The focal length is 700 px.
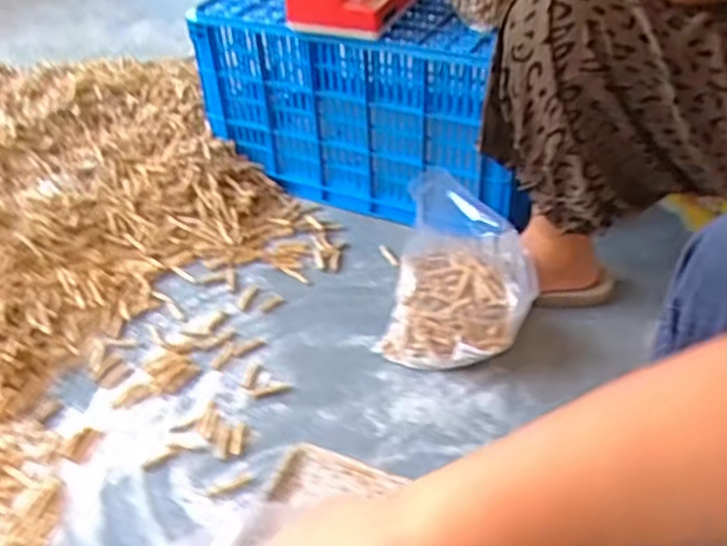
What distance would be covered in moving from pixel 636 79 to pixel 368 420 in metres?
0.497

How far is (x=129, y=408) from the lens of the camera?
2.932 ft

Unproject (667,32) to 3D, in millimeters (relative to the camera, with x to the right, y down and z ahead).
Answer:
(318, -252, 732)

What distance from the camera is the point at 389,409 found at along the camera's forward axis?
0.873 meters

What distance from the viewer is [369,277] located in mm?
1069

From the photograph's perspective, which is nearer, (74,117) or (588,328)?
(588,328)

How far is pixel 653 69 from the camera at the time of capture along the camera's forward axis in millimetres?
742

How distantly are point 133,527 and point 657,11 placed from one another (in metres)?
0.798

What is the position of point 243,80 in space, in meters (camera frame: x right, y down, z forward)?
(-0.197, -0.316, 1.144)

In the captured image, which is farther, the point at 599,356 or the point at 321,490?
the point at 599,356

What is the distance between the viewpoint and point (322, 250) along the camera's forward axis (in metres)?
1.101

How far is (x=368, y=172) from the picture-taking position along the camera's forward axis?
44.94 inches

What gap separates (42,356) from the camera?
3.072 feet

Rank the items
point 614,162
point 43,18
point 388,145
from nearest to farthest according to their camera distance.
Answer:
1. point 614,162
2. point 388,145
3. point 43,18

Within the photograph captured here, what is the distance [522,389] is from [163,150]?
735 mm

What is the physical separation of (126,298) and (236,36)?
44.0cm

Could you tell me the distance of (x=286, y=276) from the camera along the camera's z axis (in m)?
1.065

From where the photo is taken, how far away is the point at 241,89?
1.157m

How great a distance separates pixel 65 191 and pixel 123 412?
0.452 m

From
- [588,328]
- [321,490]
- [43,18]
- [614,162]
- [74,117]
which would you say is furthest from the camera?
[43,18]

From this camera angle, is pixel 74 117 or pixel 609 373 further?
pixel 74 117

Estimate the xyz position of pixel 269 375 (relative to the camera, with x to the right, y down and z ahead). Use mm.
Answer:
(-124, 135, 921)

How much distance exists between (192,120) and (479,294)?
66.9 centimetres
